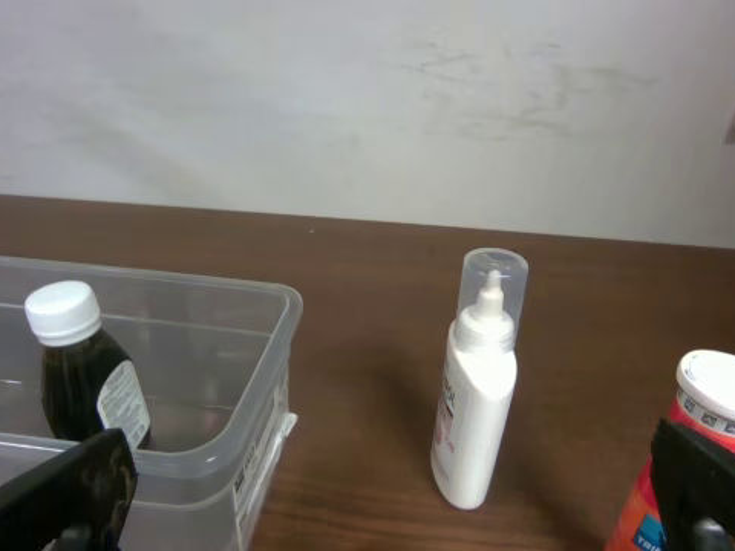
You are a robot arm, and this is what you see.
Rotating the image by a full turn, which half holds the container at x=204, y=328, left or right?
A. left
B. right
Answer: A
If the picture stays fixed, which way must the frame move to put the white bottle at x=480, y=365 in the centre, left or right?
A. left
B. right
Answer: B
